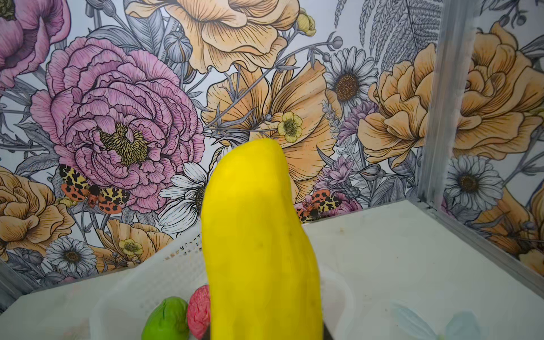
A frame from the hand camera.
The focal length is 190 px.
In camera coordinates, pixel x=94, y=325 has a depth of 28.7cm.
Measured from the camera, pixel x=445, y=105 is 42.3cm away.
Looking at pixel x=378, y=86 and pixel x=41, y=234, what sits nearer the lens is pixel x=378, y=86.
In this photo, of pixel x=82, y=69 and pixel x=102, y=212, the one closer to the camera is pixel x=82, y=69.
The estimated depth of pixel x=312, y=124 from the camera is 44.3cm.
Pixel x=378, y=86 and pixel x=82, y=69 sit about 61.2cm from each other.
